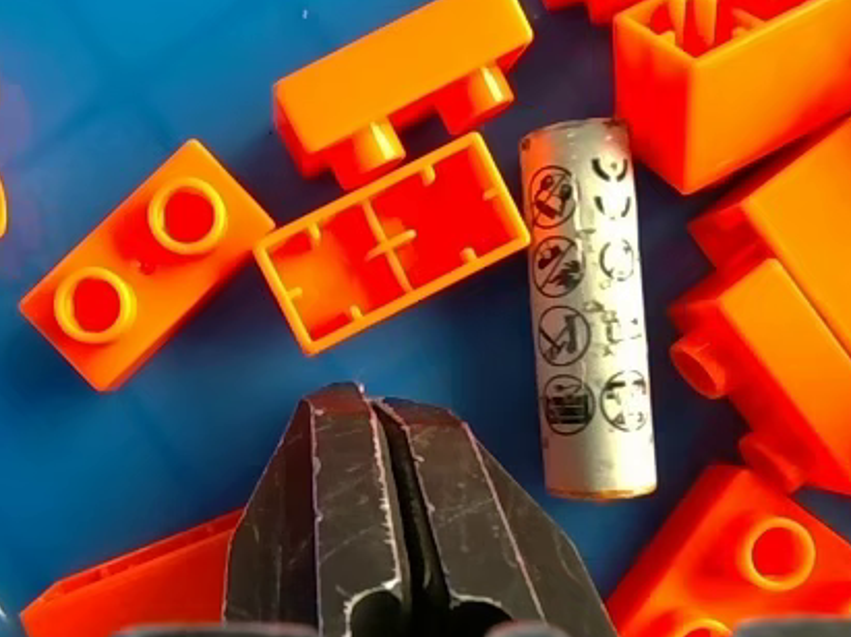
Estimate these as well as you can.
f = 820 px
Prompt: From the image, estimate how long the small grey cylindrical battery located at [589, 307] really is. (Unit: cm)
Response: 4.7cm.

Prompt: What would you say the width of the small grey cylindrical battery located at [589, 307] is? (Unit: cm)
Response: 1.3cm.

